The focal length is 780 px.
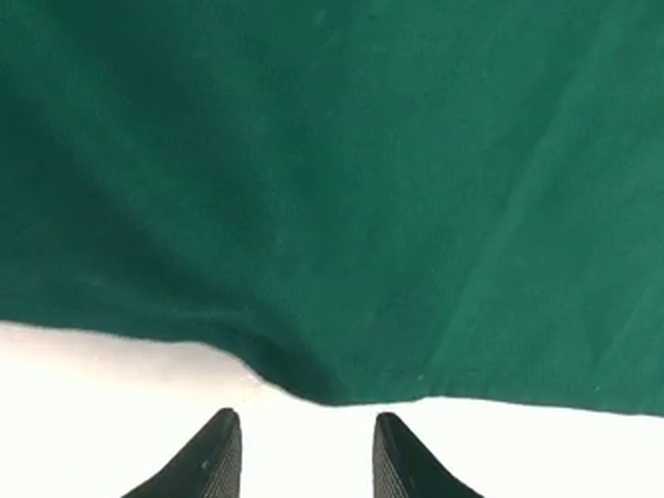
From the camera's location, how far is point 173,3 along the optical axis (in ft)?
0.39

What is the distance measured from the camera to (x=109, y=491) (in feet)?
0.55

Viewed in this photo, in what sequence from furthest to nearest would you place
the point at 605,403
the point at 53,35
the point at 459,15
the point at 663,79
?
the point at 605,403 → the point at 663,79 → the point at 459,15 → the point at 53,35

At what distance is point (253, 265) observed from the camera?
5.81 inches

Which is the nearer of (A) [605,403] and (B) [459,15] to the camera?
(B) [459,15]

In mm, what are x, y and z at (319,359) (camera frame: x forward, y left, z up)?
(167, 3, -24)

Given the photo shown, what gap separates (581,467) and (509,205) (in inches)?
4.17

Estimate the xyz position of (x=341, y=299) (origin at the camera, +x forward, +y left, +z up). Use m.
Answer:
(0.159, -0.002, -0.010)

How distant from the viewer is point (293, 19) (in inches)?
4.94

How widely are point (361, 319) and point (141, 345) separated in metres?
0.05

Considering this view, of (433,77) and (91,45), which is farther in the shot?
(433,77)

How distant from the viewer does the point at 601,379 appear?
0.667 feet

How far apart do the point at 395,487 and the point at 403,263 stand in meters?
0.06

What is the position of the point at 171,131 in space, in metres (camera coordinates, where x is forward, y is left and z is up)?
(0.128, 0.026, 0.019)

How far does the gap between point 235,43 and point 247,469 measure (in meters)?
0.10

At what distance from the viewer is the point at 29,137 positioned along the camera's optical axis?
12.1 cm

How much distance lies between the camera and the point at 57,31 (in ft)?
0.38

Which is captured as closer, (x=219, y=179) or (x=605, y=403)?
(x=219, y=179)

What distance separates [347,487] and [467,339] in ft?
0.17

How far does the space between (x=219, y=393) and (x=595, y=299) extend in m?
0.09

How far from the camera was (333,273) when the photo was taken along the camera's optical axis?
155 mm

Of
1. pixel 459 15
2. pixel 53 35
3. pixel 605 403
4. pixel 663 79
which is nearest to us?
pixel 53 35

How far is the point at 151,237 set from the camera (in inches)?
5.40
